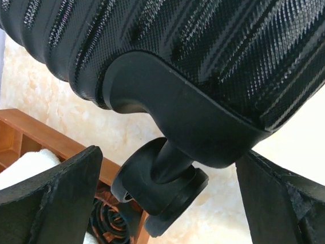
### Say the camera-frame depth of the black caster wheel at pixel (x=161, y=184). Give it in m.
~0.145 m

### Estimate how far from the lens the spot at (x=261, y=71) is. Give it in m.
~0.081 m

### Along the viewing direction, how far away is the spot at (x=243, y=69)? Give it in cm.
~8.3 cm

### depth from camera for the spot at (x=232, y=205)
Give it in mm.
~328 mm

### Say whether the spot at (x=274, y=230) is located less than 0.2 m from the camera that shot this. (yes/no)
yes

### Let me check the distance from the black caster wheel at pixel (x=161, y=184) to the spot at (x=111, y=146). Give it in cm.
~26.9 cm

